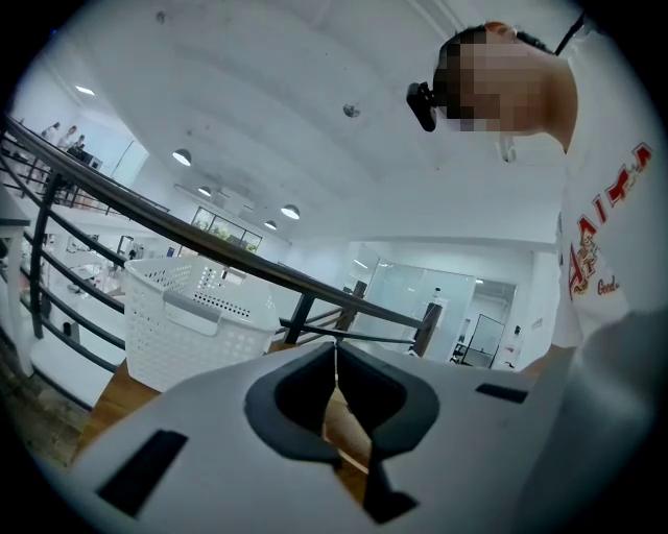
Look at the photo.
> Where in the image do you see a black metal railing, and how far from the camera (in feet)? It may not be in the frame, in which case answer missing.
column 300, row 314, 2.4 feet
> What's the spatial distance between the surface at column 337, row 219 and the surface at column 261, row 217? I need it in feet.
11.6
